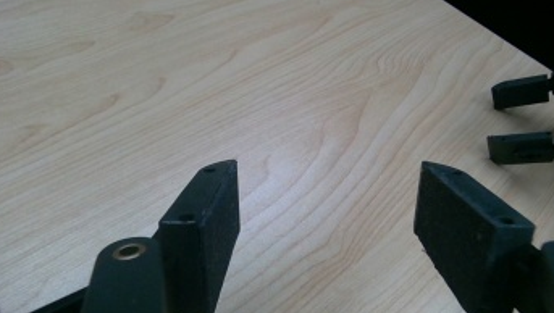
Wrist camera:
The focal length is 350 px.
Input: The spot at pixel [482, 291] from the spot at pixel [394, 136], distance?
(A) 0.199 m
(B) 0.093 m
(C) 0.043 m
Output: (A) 0.199 m
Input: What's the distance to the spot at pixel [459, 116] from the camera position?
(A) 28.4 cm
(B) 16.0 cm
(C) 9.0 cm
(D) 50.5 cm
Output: (A) 28.4 cm
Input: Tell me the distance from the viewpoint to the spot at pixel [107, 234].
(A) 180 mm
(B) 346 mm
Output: (A) 180 mm
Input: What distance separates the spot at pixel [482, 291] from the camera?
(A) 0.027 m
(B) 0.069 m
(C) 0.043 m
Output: (B) 0.069 m
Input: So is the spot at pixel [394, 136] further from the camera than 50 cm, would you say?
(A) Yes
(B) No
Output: (B) No
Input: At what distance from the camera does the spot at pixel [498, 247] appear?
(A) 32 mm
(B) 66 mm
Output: (B) 66 mm
